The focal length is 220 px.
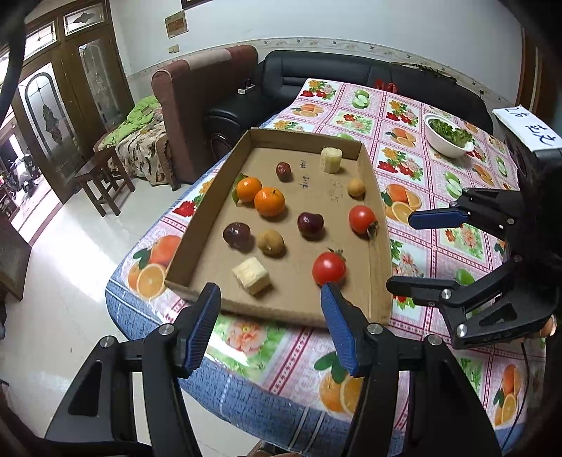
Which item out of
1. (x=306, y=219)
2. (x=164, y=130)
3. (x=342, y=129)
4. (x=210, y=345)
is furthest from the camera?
(x=164, y=130)

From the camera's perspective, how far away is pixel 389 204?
285 mm

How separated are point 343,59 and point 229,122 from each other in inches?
37.81

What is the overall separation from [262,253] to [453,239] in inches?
10.99

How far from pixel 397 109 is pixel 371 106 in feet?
0.261

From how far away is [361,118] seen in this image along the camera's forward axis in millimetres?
462

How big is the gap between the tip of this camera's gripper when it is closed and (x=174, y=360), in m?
0.078

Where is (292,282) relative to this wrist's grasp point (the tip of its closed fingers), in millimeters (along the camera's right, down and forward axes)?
(23, 17, 85)

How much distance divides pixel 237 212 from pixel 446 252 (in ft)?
0.968

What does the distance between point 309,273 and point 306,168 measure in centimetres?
18.4

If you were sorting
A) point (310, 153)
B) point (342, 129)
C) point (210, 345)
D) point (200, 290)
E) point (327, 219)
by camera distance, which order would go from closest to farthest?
point (210, 345) → point (200, 290) → point (327, 219) → point (310, 153) → point (342, 129)

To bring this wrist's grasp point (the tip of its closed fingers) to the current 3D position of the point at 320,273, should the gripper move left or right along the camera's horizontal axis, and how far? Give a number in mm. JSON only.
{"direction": "right", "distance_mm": 47}

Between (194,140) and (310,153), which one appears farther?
(194,140)

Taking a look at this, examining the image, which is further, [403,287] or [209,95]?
[209,95]

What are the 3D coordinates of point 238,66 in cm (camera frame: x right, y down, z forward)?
(-24.5, -126.9, 131.4)

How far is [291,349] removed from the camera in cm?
17.2

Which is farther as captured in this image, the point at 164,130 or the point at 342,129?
the point at 164,130

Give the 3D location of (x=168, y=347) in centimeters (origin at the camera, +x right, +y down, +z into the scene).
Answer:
(-3.8, 4.3, 6.5)

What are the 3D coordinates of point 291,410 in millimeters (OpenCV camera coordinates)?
(18, 151, 135)

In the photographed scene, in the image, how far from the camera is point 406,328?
17.3 cm

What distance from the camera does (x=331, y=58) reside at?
1159 mm

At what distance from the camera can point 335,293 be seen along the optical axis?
10.4cm

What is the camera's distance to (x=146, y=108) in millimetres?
1772

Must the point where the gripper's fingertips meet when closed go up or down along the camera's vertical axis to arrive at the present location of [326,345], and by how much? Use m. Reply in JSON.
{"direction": "down", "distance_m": 0.070}

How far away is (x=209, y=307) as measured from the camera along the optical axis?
0.313 feet

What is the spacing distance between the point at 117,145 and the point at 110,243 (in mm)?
950

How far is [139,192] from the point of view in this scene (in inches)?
64.98
